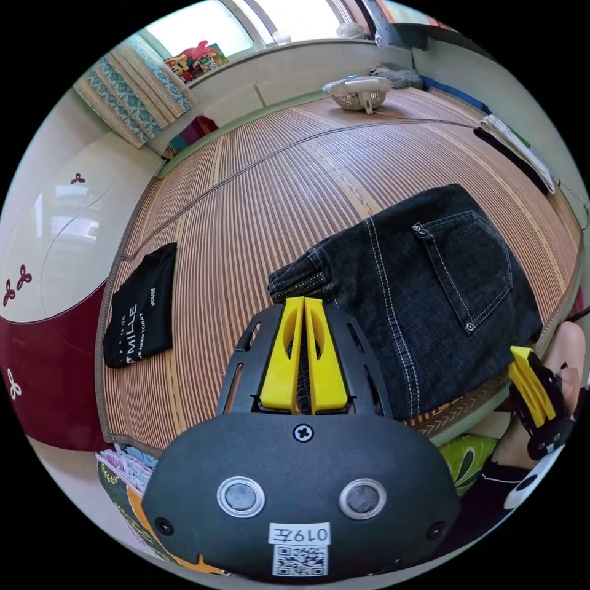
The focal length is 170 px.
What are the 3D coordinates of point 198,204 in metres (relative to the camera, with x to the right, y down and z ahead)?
(-0.346, -0.325, 0.476)

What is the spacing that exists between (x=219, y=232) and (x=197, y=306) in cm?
19.0

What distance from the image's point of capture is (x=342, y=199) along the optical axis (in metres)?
0.301

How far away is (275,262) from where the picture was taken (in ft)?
0.987

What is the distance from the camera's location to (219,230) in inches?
15.16

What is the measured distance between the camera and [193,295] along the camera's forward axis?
0.344m

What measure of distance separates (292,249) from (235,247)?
136 millimetres

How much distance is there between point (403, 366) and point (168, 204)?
98.9 cm

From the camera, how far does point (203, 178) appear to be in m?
0.544

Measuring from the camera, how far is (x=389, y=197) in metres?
0.274

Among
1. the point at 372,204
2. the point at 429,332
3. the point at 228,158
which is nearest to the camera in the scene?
the point at 429,332

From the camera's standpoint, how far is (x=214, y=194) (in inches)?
18.08

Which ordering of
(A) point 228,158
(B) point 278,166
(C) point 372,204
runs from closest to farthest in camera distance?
(C) point 372,204
(B) point 278,166
(A) point 228,158

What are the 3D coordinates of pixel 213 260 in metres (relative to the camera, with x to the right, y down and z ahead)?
(-0.193, -0.090, 0.354)

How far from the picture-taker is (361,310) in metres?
0.201

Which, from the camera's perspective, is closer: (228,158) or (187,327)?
(187,327)

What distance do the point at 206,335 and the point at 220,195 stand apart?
1.382 ft

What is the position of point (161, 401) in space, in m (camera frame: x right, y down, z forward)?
(-0.336, 0.246, 0.291)

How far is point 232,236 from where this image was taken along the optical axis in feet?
1.186

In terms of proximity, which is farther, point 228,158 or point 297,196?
point 228,158

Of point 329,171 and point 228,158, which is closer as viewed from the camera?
point 329,171

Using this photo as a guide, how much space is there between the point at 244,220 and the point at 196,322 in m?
0.250

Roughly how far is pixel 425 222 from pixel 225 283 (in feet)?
1.198
